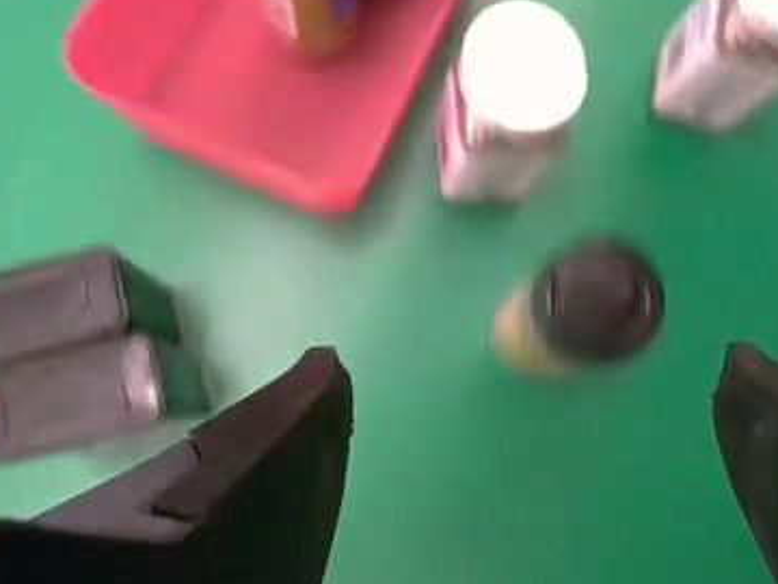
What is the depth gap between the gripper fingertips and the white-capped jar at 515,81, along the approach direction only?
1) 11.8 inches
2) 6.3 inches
2) 6.3 inches
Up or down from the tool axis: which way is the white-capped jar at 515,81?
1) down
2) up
2) up
